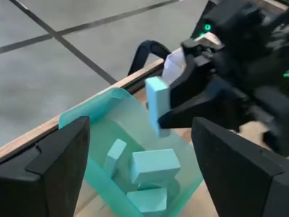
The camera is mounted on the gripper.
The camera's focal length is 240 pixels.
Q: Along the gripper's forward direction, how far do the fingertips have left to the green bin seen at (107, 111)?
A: 26.8 centimeters from the fingertips.
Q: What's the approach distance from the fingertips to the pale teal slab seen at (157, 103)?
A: Approx. 13.0 centimeters.
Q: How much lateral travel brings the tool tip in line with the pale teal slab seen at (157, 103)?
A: About 2.4 centimeters to the right, I think.
